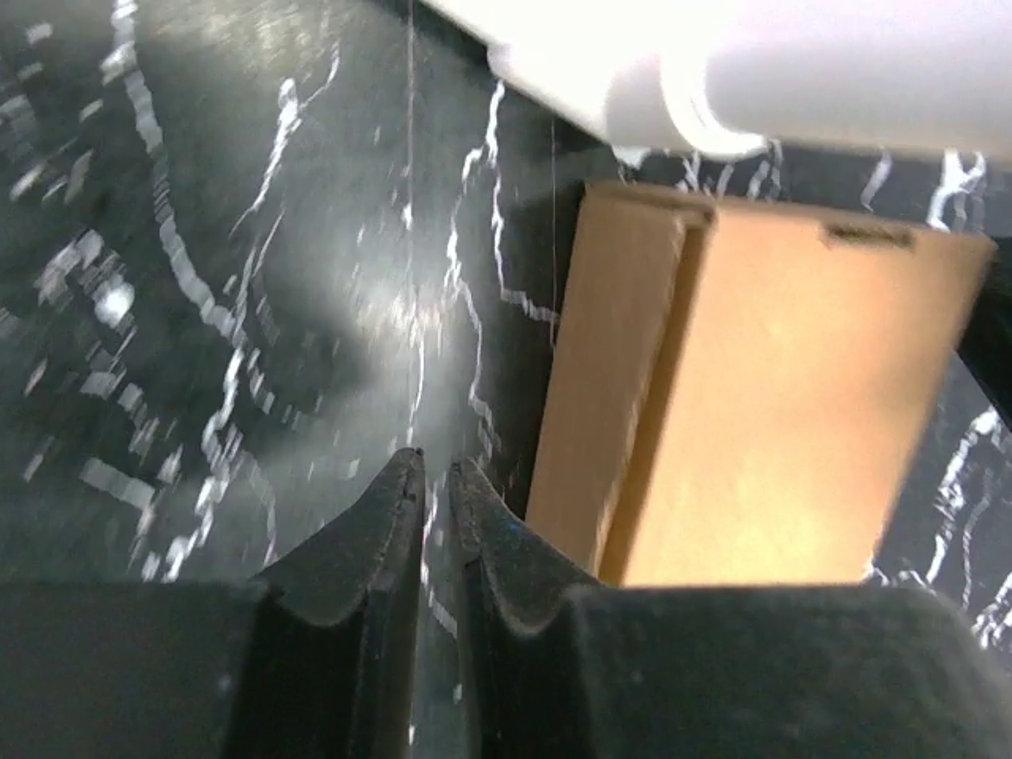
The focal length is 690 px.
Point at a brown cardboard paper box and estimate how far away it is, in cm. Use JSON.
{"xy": [761, 324], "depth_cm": 15.1}
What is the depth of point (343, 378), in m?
0.176
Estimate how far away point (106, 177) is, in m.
0.140
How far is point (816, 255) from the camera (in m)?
0.149
